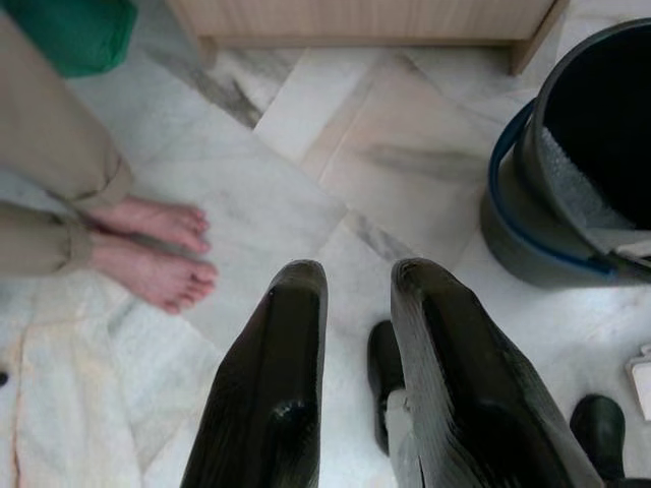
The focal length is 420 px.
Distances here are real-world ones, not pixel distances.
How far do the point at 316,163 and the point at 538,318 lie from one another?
0.44 metres

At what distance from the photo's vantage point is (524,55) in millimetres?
686

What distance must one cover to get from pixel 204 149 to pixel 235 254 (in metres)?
0.20

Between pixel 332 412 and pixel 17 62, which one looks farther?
pixel 332 412

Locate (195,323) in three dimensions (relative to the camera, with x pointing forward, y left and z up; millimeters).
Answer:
(684, 215, -136)

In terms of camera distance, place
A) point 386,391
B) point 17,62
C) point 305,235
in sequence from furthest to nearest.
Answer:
1. point 305,235
2. point 386,391
3. point 17,62

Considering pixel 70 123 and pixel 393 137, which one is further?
pixel 393 137

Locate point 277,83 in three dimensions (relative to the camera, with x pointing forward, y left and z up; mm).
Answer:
(764, 90, 290)

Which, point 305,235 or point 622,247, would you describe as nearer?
point 622,247

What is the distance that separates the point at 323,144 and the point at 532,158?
0.39 meters

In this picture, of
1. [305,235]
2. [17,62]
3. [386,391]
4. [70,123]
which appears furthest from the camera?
[305,235]

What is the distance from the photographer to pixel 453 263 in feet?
2.24

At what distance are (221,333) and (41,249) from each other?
27.9cm

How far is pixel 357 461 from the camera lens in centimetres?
61.8

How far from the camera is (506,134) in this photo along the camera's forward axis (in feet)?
1.73

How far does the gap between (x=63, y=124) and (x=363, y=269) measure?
0.45 metres

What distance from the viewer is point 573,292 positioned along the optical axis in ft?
2.16

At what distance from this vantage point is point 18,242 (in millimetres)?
512

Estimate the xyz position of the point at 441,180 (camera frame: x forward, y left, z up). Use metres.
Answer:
(0.712, -0.198, 0.105)

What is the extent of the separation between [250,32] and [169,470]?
71.1 centimetres

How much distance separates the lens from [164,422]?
656mm

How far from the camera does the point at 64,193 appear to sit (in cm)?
54.4

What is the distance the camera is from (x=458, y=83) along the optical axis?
746 millimetres
